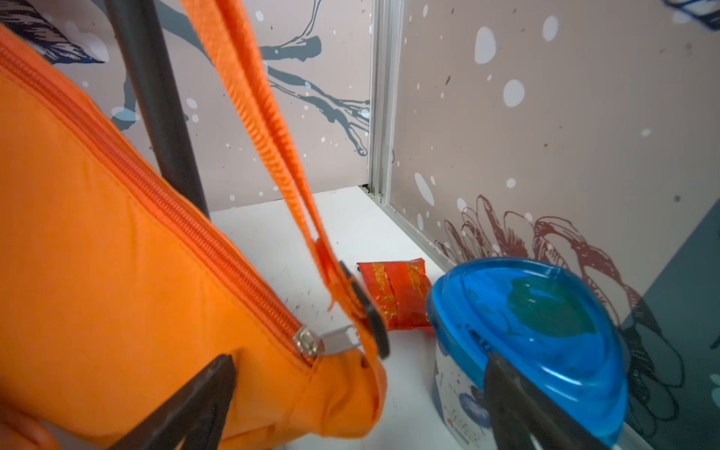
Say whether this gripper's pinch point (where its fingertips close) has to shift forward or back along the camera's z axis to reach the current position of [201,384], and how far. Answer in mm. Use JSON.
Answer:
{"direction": "back", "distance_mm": 18}

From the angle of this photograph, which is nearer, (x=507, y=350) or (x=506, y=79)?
(x=507, y=350)

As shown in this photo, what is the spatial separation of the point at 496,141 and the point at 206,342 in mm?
306

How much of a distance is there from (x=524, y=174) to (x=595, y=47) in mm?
105

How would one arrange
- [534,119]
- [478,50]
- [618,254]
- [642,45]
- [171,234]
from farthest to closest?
[478,50] > [534,119] > [618,254] > [642,45] > [171,234]

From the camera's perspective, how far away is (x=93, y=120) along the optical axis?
0.119 meters

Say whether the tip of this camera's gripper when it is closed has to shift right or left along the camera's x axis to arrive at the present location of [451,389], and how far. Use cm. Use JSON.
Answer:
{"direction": "right", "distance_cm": 6.1}

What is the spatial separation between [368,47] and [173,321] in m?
0.482

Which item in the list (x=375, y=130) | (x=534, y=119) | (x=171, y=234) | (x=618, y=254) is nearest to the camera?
(x=171, y=234)

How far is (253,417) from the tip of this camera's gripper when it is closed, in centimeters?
4.7

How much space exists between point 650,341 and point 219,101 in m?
0.566

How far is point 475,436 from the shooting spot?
160 mm

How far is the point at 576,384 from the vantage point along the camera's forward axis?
0.112m

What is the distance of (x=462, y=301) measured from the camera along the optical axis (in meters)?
0.145

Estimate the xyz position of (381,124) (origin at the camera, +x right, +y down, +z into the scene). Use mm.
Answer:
(47, -180, 498)

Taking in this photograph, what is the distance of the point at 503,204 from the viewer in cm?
29.0

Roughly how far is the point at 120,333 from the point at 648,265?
33.8 cm

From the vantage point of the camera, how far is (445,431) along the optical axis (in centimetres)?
18.5

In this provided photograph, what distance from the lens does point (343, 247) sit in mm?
363

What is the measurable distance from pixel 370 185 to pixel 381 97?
17.3 cm

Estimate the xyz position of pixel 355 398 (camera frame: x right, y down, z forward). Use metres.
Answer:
(-0.001, 0.059, 0.090)

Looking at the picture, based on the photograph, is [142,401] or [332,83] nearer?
[142,401]

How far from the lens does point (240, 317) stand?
0.335 ft

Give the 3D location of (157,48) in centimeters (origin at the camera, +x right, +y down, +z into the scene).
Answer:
(-8.3, -6.7, 10.4)

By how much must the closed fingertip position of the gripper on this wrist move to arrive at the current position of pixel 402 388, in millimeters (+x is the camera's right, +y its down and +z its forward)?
(37, 78, 114)

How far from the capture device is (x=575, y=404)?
0.108 m
